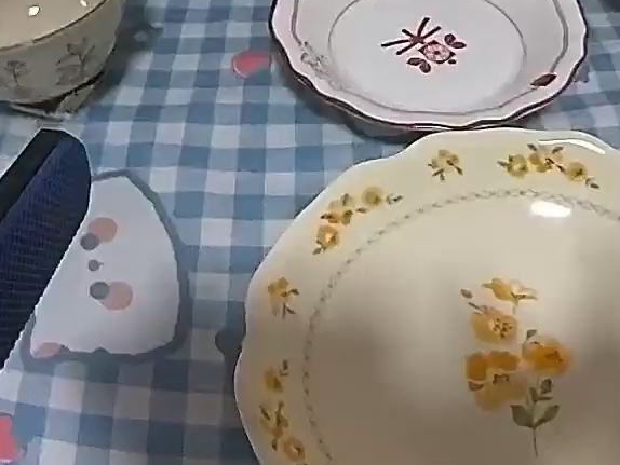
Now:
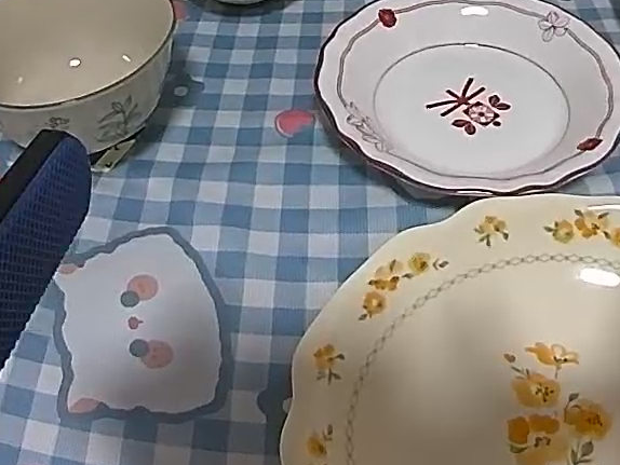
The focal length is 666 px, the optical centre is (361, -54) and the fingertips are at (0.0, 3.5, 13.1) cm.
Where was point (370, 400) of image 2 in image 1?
[326, 335]
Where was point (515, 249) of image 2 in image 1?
[470, 184]
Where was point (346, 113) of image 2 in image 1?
[300, 52]
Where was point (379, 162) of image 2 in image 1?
[334, 99]
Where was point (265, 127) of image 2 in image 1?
[221, 69]
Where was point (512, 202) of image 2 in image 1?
[465, 136]
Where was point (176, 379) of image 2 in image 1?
[136, 320]
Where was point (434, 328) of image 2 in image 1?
[390, 263]
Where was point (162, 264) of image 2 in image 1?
[121, 207]
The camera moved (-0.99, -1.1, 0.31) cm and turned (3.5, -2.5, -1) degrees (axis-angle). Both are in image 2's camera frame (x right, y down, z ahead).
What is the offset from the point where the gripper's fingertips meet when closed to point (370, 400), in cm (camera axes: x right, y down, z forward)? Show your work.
Match in image 1: (326, 335)
Lens distortion: too large to triangulate
Depth by eye ~ 21.5 cm
Right of the camera ~ 0.4 cm
Down from the camera ~ 17.6 cm
From the fingertips = (right, down, depth) - fingertips = (0.4, 17.6, 21.5) - (0.0, 3.5, 13.1) = (0.4, 14.1, 8.4) cm
Between the fingers? no
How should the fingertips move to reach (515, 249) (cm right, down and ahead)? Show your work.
Match in image 1: (470, 184)
Lens distortion: too large to triangulate
Depth by eye ~ 27.0 cm
Right of the camera ~ 6.9 cm
Down from the camera ~ 13.5 cm
From the fingertips = (right, down, depth) - fingertips = (6.9, 13.5, 27.0) - (0.0, 3.5, 13.1) = (6.9, 10.0, 13.9) cm
Between the fingers? no
